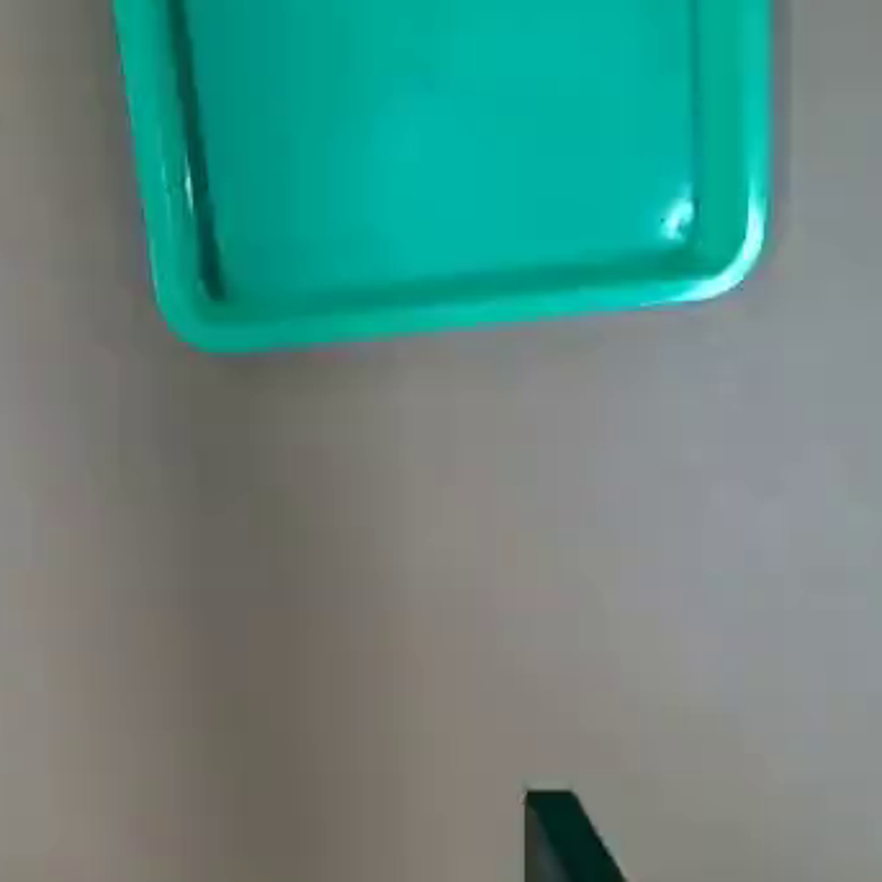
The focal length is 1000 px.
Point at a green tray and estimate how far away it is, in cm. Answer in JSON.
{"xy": [448, 70], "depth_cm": 53.9}
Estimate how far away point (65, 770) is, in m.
0.63
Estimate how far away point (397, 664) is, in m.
0.62
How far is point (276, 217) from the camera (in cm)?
55.6
